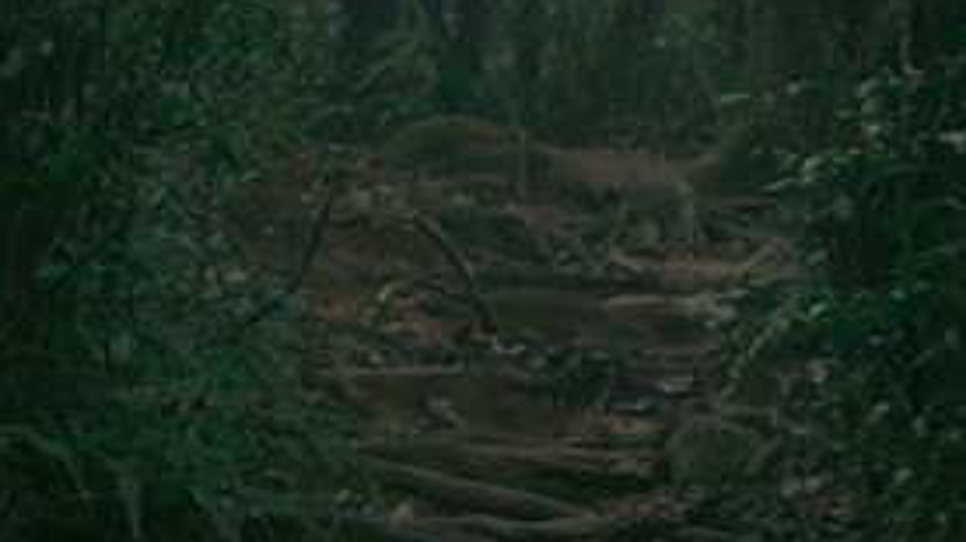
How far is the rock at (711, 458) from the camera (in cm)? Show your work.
Edge pixels: (664, 452), (769, 452)
Actual size ≈ 35.4 cm
Apparent size = 769 - 664 = 105 px
Focal length ≈ 3320 px
Depth = focal length × actual size / apparent size = 3320 × 35.4 / 105 = 1119.3 cm
